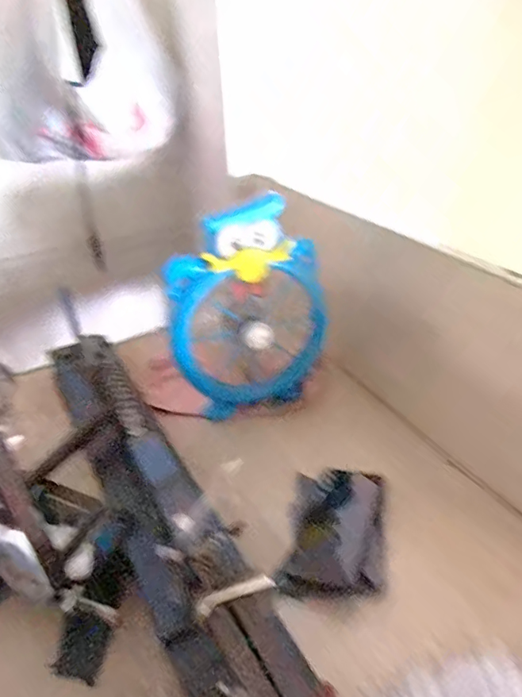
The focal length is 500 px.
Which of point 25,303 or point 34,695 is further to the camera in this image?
point 25,303

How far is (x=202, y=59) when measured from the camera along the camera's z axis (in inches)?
41.25

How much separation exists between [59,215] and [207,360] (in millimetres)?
599

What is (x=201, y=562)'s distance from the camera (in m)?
0.384

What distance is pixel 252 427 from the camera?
75.3 centimetres

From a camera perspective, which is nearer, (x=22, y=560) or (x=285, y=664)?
(x=285, y=664)

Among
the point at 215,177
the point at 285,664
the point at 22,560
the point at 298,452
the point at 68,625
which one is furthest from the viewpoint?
the point at 215,177

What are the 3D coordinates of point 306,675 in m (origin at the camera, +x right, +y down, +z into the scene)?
(0.036, 0.255, 0.388)

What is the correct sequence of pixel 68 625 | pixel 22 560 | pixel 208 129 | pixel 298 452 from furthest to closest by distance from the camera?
pixel 208 129 > pixel 298 452 > pixel 68 625 > pixel 22 560

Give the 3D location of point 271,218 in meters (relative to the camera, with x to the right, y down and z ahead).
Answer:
(0.014, -0.166, 0.638)

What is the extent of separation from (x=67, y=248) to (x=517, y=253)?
6.343 ft

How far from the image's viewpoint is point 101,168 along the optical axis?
3.300ft

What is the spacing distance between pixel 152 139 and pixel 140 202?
30.7 centimetres

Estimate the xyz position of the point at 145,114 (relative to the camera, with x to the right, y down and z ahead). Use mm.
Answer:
(-205, -415, 885)

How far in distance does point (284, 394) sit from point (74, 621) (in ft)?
1.305

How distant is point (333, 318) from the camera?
0.730 m

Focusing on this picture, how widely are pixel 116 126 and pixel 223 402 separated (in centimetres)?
50.6

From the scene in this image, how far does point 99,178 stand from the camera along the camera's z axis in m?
1.066

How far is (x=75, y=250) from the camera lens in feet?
4.055

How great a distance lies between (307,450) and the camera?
0.744m

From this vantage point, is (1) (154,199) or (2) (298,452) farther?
(1) (154,199)

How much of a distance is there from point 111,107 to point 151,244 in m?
0.567

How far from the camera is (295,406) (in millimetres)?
751
